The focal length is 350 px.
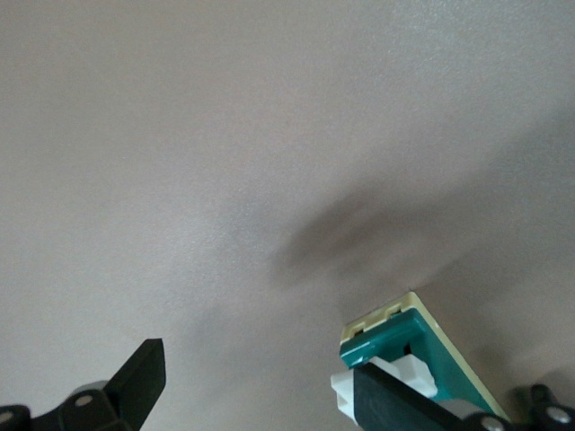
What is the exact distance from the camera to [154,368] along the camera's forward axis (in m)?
0.138

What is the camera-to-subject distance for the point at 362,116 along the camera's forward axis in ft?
0.529

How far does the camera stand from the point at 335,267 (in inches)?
7.24

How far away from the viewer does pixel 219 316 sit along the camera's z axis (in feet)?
0.701

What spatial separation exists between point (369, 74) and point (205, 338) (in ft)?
0.591

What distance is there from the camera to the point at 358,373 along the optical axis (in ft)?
0.462

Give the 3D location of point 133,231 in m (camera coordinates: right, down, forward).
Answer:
(-0.097, 0.009, 0.216)

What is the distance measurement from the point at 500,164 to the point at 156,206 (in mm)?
181

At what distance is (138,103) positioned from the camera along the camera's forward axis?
0.193 meters

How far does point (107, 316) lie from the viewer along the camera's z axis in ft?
0.793

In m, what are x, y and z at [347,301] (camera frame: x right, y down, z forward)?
(0.031, 0.045, 0.187)

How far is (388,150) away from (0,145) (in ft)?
0.816

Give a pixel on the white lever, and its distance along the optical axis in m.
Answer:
[414,374], 0.134 m

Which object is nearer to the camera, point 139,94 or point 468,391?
point 468,391

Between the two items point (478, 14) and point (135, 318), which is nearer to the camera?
point (478, 14)

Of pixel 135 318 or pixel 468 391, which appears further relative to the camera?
pixel 135 318

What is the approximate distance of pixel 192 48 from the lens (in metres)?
0.176

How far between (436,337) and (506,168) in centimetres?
8.2
